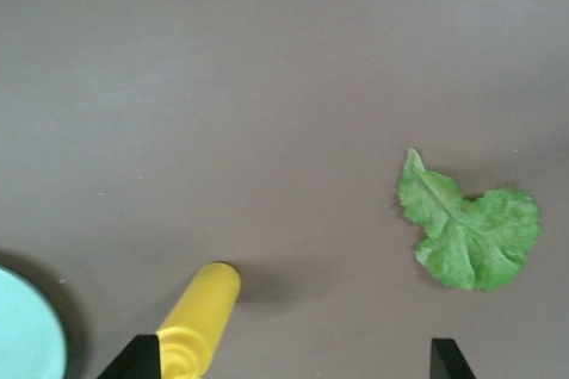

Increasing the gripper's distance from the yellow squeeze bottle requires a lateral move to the right.
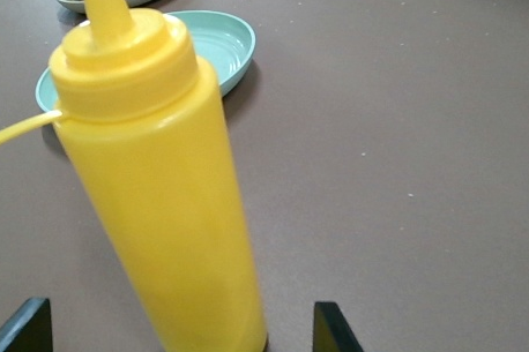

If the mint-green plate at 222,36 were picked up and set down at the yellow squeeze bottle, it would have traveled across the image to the left.
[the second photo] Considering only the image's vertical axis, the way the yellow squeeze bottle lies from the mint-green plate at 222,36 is down.
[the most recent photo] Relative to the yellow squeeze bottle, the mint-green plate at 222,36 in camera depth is farther.
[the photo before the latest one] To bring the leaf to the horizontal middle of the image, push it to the left.
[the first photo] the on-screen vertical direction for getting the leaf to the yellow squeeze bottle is down
